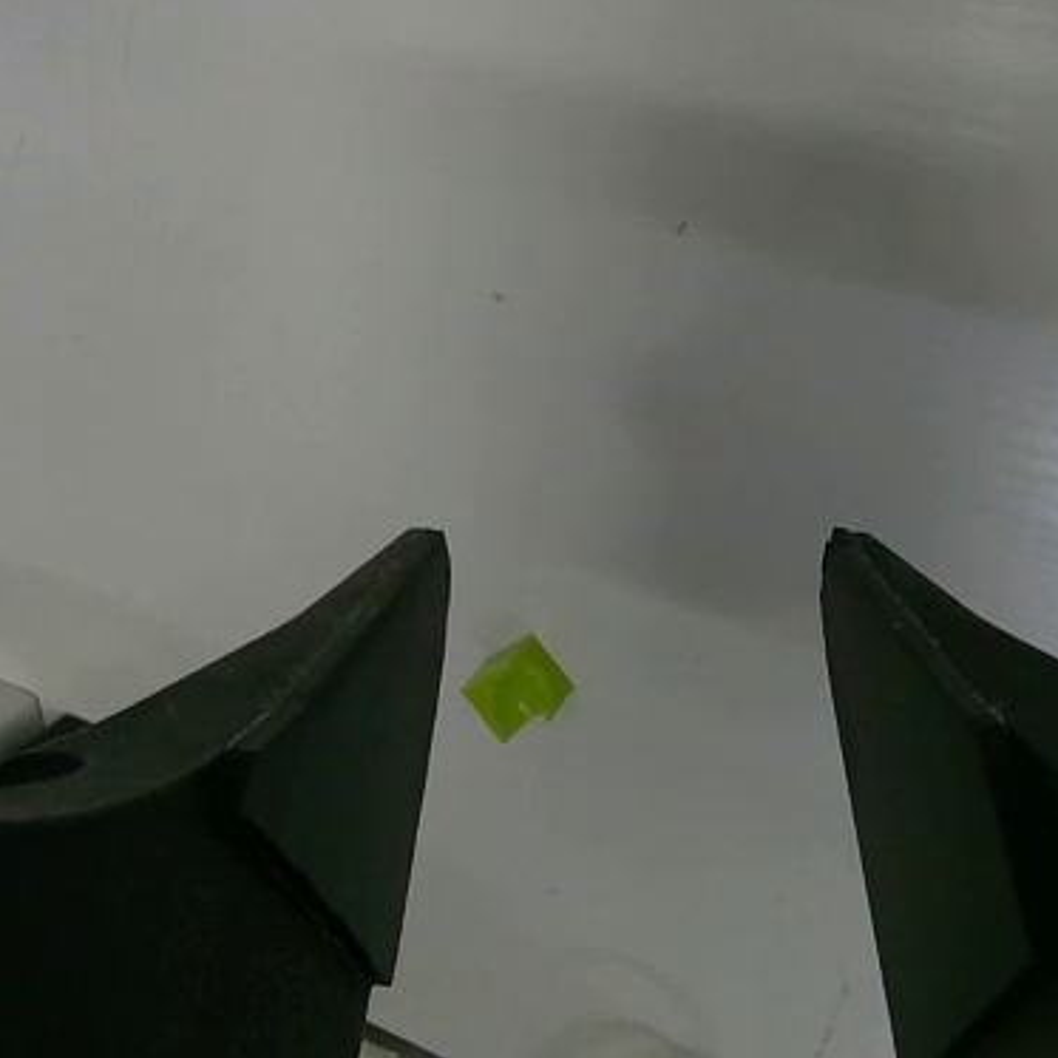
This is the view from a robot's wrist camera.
Verify: width of the tiny yellow-green brick seen at x=523, y=685 > 0.9 centimeters? Return JSON. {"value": true}
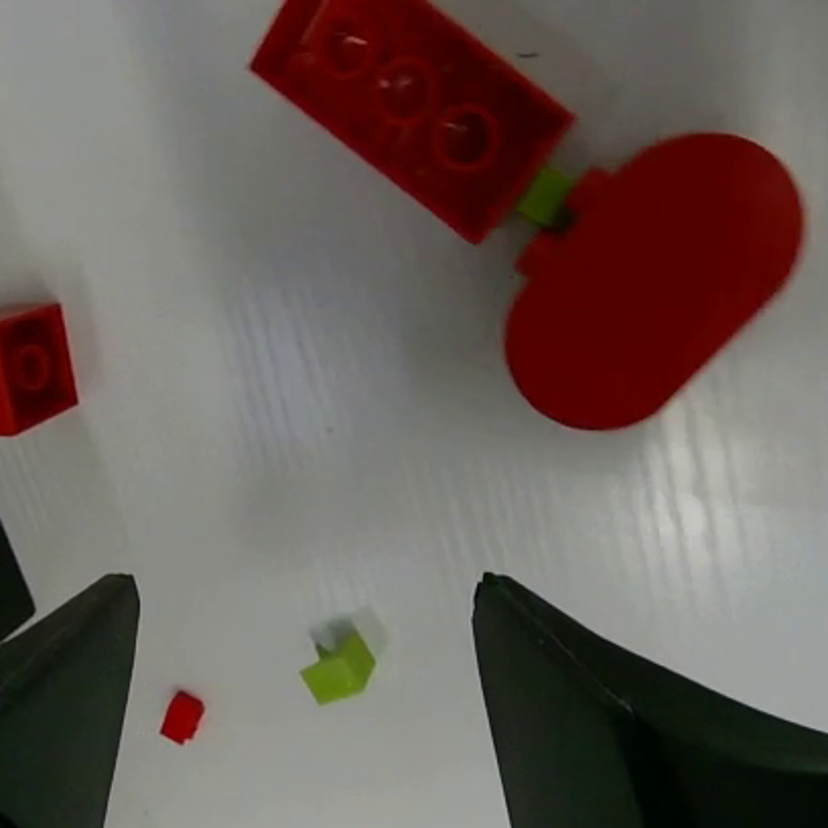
Verify: width of the red round lego seen at x=682, y=242 > 2.7 centimeters? Return JSON. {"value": true}
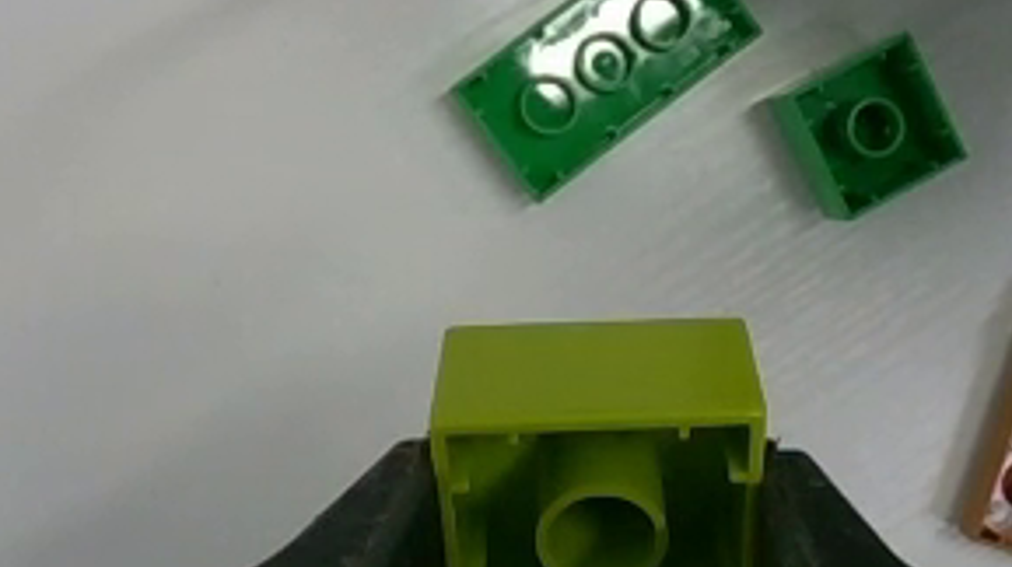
Verify: width of the small green brick seen at x=870, y=131 > 2 centimeters? Return JSON. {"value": true}
